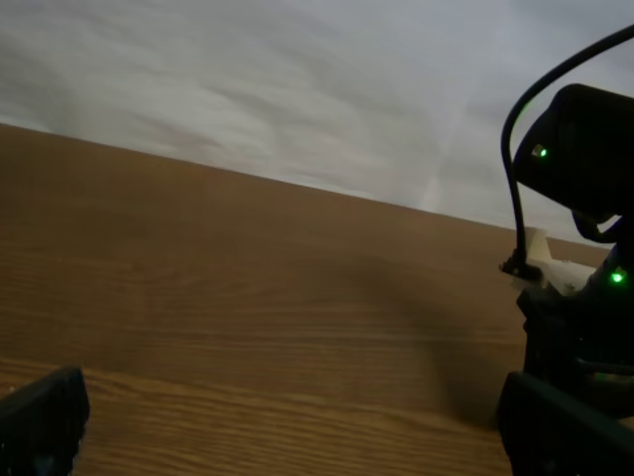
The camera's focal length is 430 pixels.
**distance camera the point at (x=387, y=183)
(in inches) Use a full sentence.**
From the viewpoint of this photo, the point at (x=387, y=183) is 25.8in away.

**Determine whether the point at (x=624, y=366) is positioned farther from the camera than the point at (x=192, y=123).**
No.

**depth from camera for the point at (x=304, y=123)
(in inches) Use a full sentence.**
The distance between the lens and the point at (x=304, y=123) is 23.6in.

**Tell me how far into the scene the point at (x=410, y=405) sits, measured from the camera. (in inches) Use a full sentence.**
Seen from the camera, the point at (x=410, y=405) lies at a depth of 13.0in.

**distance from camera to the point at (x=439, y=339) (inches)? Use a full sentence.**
The estimated depth of the point at (x=439, y=339) from the camera is 16.2in.

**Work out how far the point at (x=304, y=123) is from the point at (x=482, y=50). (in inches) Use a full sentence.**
A string stretched from the point at (x=304, y=123) to the point at (x=482, y=50) would measure 9.8in.

